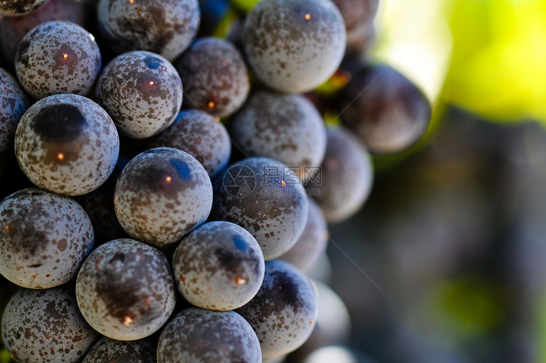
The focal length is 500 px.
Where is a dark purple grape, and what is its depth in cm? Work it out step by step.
Location: (66, 145)
Opposite edges: (19, 122), (113, 166)
Span in the image = sqrt((113 - 19)^2 + (166 - 122)^2) = 104 px
Physical span ≈ 1.4 cm
Depth = focal length * physical span / span in the image = 500 * 1.4 / 104 = 6.7 cm
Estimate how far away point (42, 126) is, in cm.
6.6
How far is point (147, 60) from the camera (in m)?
0.07
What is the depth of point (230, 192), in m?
0.08
